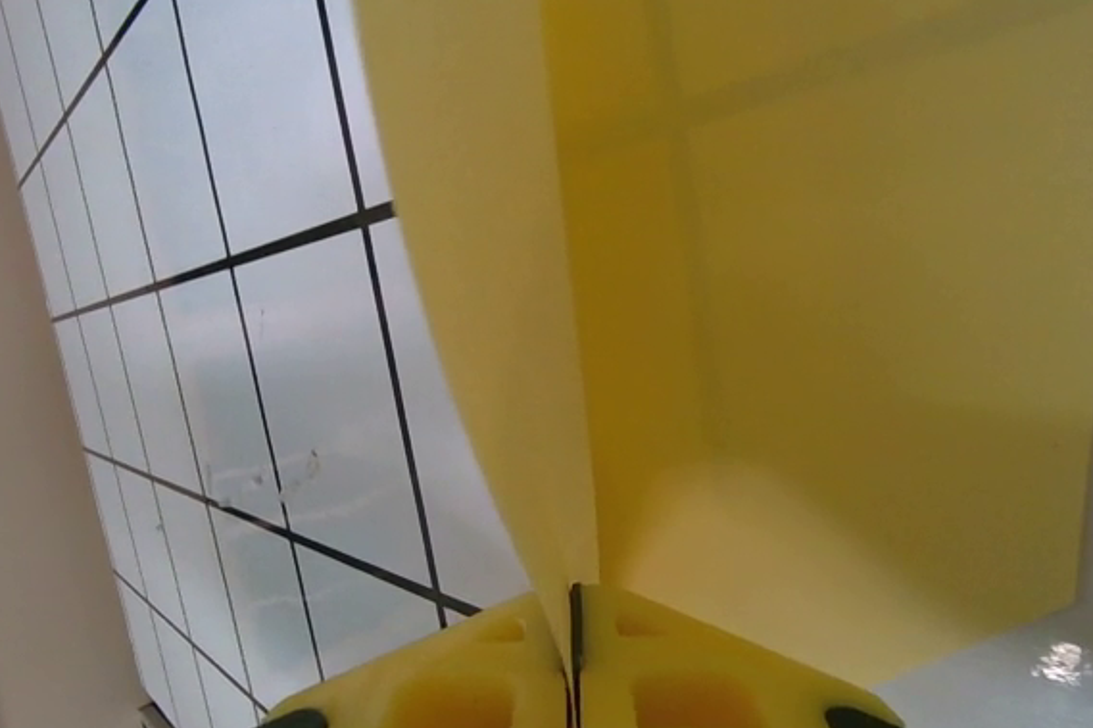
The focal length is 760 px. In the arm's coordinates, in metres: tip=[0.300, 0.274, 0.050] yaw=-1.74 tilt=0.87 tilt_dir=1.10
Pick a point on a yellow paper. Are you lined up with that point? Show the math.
Yellow paper: pixel (784, 139)
Going straight down, the gripper lands at: (757, 530)
Error right in the image ≈ 0.003 m
Error up in the image ≈ 0.058 m
Image right, in the arm's axes = (cos(yaw), sin(yaw)) = (cos(-1.74), sin(-1.74)) = (-0.168, -0.986)
Image up, in the arm's axes = (-sin(yaw), cos(yaw)) = (0.986, -0.168)
Move = error right · image right + error up · image up = 0.003 · (-0.168, -0.986) + 0.058 · (0.986, -0.168) = (0.057, -0.013) m
New position = tip + move = (0.300, 0.274) + (0.057, -0.013) = (0.357, 0.261) m
Length of the move = √(0.057² + (-0.013)²) = 0.058 m
Lined up (within 0.02 m)? 0.058 ≥ 0.02, so no
